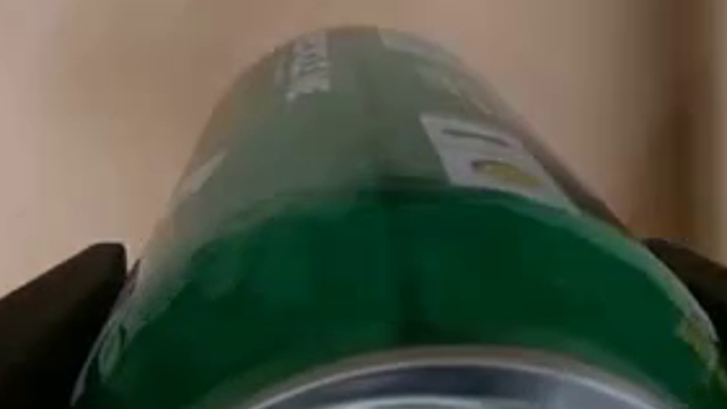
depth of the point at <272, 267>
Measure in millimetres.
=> 68 millimetres
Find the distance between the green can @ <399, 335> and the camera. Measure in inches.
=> 2.4 inches
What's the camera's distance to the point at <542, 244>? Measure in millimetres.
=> 70 millimetres
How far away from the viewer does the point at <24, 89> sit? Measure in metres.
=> 0.201 metres
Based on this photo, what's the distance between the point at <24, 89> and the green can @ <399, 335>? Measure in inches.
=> 6.6 inches
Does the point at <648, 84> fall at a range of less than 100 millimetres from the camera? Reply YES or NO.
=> NO
